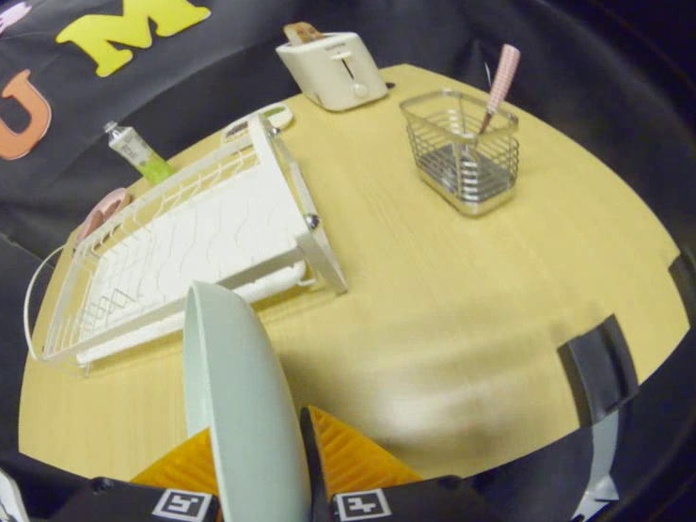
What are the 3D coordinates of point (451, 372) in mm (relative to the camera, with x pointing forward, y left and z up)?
(177, -71, -79)

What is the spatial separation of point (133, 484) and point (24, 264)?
1.204 metres

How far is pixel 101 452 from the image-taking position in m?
0.190

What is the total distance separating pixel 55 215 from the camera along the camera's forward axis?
0.667m

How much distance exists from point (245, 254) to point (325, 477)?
10.68 inches

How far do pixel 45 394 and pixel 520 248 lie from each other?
2.416 ft

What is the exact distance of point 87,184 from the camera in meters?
0.661

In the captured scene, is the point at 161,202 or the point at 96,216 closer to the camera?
the point at 161,202

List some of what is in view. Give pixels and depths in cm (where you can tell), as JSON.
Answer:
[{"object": "small tube", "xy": [137, 152], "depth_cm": 47.0}, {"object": "pink-handled spoon", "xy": [500, 84]}, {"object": "pale green plate", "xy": [240, 399]}, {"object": "white dish rack", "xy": [194, 244], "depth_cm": 35.2}, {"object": "wire basket", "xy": [463, 150]}, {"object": "cream toaster", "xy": [332, 68]}]

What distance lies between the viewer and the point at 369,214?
0.980 feet

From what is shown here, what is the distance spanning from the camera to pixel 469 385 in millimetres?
168

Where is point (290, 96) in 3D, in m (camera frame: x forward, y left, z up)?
(0.708, 0.126, 0.526)

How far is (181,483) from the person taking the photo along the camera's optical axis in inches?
2.21

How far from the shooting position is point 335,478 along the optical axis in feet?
0.237

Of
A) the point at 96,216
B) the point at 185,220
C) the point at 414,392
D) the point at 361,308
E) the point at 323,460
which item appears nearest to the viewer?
the point at 323,460

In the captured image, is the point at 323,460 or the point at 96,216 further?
the point at 96,216

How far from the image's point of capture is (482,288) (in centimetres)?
21.3

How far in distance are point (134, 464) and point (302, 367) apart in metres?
0.231
